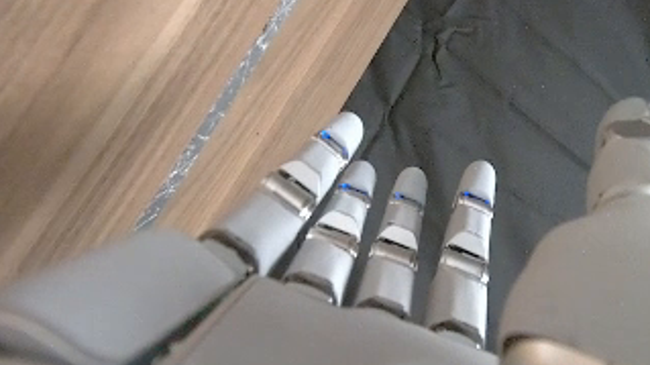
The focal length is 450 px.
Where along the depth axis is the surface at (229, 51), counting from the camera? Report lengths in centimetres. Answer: 27.6 cm
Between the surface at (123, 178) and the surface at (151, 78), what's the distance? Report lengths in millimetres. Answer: 51 mm
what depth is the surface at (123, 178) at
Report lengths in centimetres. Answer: 25.2 cm
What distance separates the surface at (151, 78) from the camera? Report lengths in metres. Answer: 0.231 m
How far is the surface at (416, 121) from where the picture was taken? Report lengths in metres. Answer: 0.560 m
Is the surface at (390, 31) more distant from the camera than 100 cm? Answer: no
